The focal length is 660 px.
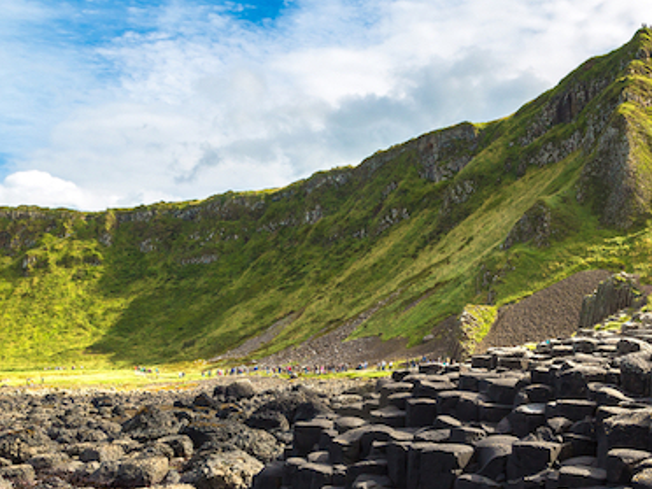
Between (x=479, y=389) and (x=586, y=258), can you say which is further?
(x=586, y=258)

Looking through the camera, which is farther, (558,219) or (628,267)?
(558,219)

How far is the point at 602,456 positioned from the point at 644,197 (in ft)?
234

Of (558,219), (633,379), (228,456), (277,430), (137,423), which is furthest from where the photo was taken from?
(558,219)

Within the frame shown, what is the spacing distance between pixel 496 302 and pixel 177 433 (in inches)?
1547

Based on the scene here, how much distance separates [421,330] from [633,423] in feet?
208

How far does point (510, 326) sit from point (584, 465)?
52478 mm

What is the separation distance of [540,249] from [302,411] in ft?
189

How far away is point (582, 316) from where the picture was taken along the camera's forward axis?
2232 inches

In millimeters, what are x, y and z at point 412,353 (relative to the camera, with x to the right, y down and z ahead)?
(9280, 11526, 68525)

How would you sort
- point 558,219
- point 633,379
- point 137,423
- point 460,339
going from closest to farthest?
point 633,379, point 137,423, point 460,339, point 558,219

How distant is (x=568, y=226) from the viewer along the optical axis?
245 feet

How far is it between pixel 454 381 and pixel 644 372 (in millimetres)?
5954

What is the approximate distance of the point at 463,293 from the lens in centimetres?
7473

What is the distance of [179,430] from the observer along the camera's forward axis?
38452mm

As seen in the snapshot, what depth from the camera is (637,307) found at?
50.9m

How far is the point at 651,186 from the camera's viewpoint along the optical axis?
7369 centimetres

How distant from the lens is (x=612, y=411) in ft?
35.2

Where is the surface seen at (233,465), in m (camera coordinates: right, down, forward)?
(-3.53, 8.84, 26.81)

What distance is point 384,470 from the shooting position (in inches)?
547

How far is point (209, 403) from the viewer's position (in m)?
49.9

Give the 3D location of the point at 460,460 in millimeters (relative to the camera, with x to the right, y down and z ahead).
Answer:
(2516, 4057, 11901)

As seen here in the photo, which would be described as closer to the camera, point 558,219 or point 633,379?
point 633,379
